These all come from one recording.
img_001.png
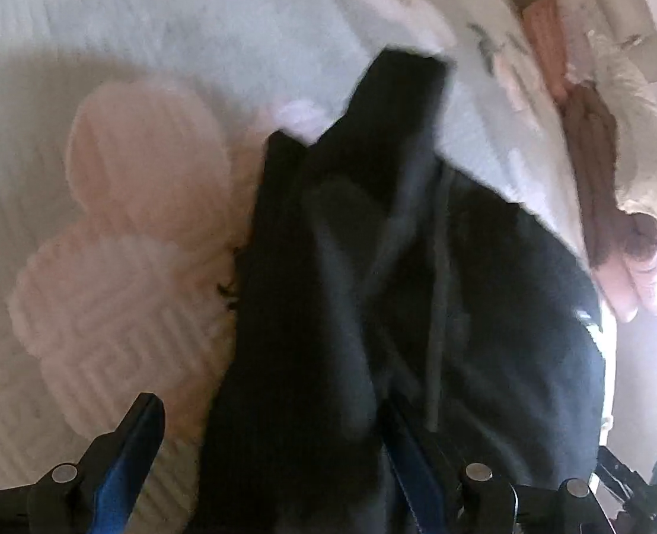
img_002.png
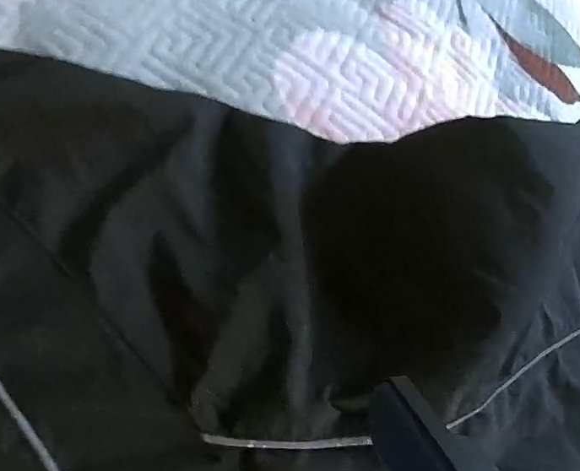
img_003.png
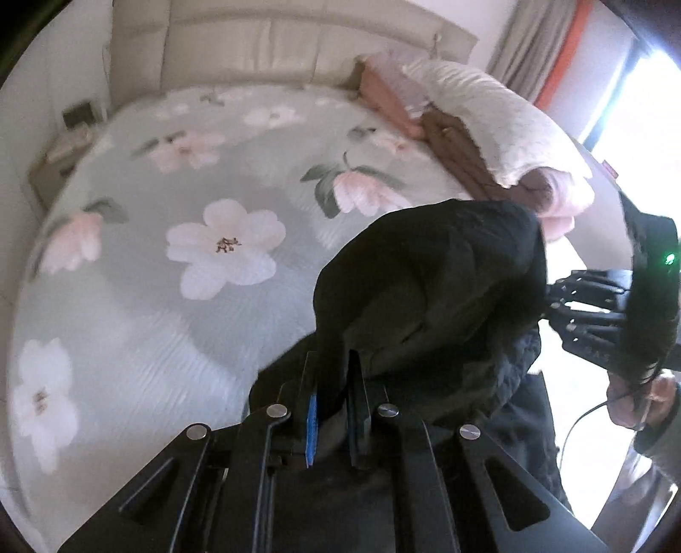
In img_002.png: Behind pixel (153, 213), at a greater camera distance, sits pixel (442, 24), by 132 millimeters.
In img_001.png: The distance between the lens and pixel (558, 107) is 840 millimeters.
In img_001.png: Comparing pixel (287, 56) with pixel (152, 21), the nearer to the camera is pixel (152, 21).
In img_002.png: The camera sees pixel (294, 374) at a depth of 189 millimeters.
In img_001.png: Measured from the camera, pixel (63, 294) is 114 millimeters away.
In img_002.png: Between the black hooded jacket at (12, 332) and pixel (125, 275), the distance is 48 millimeters.
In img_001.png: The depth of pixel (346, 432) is 102 millimeters.
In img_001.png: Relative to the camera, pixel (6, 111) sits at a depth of 103 millimeters.
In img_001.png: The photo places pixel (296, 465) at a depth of 99 millimeters.
